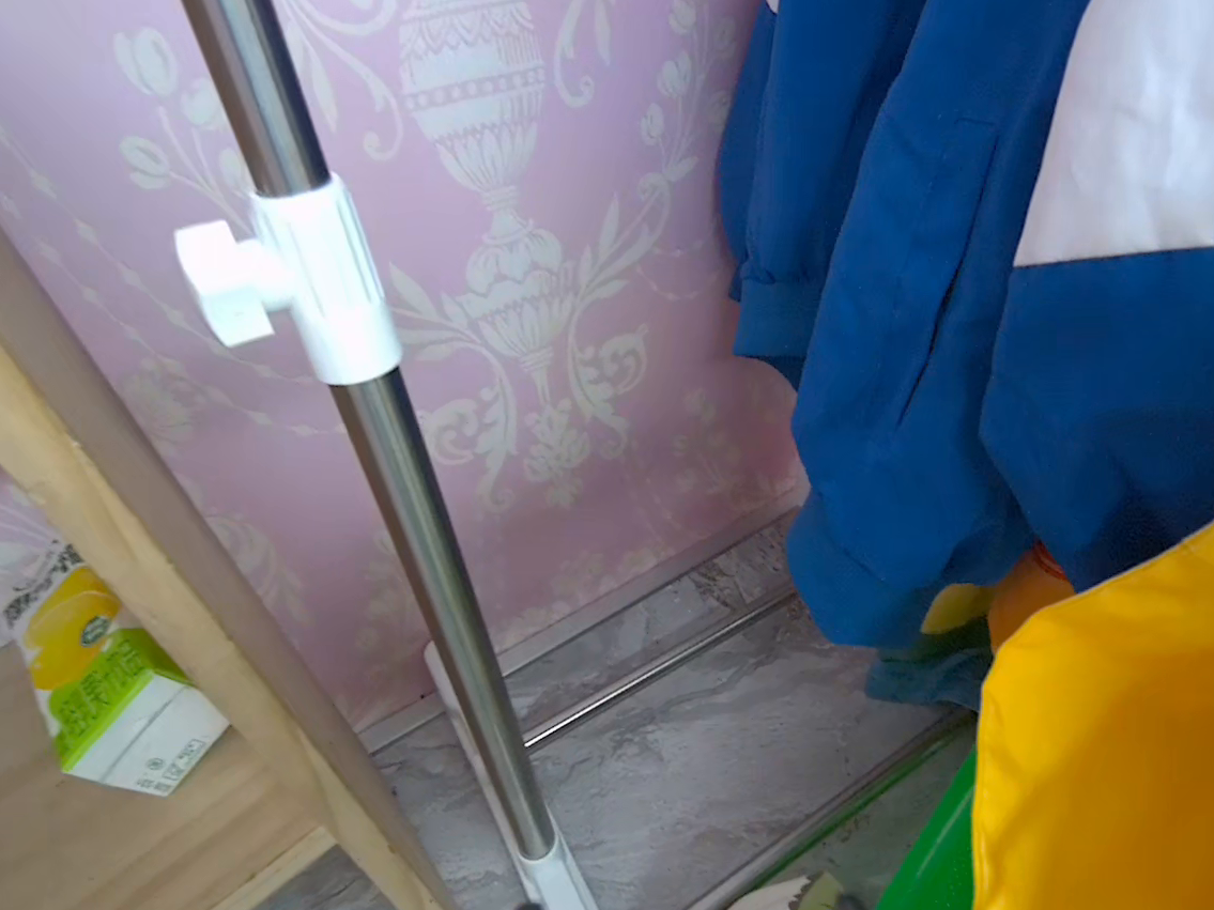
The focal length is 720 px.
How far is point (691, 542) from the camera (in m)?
0.694
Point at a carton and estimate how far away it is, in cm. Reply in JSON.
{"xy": [113, 682], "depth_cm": 26.6}
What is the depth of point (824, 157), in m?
0.350
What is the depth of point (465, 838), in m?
0.493
